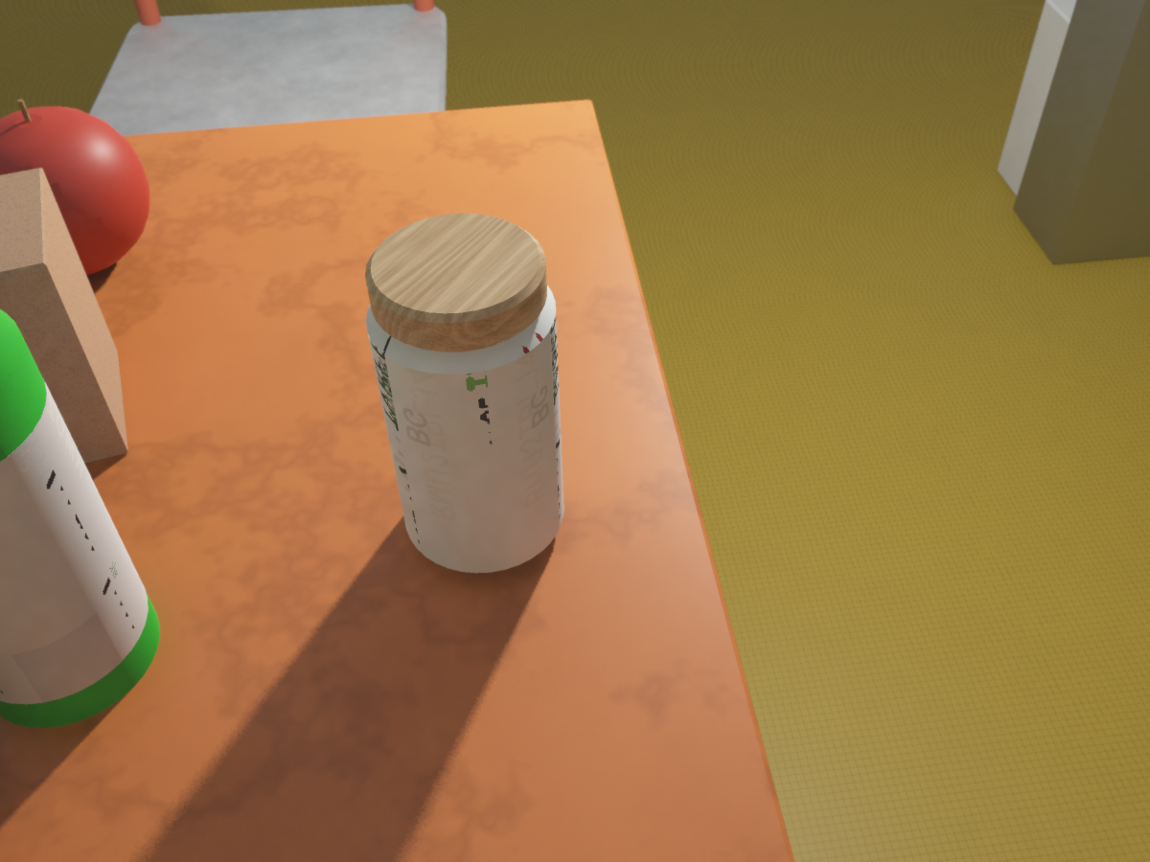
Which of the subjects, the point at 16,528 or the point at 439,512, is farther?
the point at 439,512

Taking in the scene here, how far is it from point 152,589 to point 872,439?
1.304 metres

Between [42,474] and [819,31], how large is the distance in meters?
2.473

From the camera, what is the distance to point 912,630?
1341 mm

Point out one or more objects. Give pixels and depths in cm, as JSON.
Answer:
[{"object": "jar", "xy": [469, 388], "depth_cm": 33.9}]

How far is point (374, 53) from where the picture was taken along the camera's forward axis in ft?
4.776

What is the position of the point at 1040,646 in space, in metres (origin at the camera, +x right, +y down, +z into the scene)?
(0.557, 0.259, 1.321)

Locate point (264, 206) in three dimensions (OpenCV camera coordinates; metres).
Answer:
(-0.165, -0.120, 0.588)

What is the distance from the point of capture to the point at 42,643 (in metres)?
0.339

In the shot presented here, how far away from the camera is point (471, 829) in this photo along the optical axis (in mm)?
340

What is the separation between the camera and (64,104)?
2.322 metres

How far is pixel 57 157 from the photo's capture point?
495 mm

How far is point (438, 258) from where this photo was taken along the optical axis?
0.343 metres

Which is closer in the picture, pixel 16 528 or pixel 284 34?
pixel 16 528

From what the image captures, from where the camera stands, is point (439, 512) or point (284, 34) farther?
point (284, 34)

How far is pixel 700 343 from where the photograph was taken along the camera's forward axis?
1.732 m

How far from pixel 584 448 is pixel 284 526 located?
0.405ft

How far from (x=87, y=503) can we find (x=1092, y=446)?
1.502 metres
